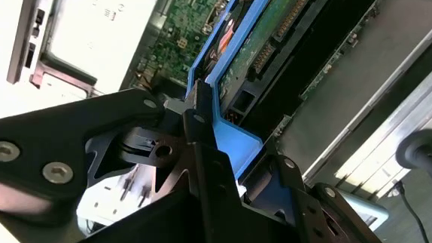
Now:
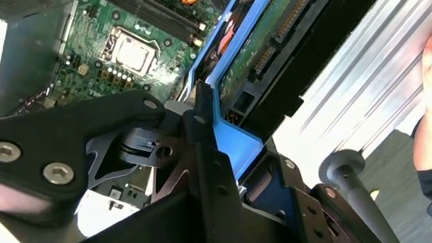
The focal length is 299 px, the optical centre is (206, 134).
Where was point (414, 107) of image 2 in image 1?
out of view
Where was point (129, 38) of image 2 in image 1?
hidden
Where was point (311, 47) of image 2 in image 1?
moved
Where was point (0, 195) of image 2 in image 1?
on the gripper
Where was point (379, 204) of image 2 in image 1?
hidden
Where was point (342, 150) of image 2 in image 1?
[423, 129]
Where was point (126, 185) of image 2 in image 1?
hidden
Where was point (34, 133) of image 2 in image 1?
on the gripper
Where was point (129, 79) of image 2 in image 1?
hidden
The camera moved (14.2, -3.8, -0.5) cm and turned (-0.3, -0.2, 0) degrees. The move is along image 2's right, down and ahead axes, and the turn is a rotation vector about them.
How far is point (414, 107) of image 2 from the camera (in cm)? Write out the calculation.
Same point in image 1: out of view, so can't triangulate
Depth by eye ~ 47.4 cm
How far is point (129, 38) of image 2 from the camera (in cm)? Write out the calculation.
Same point in image 1: hidden, so can't triangulate
Depth by eye ~ 40.1 cm
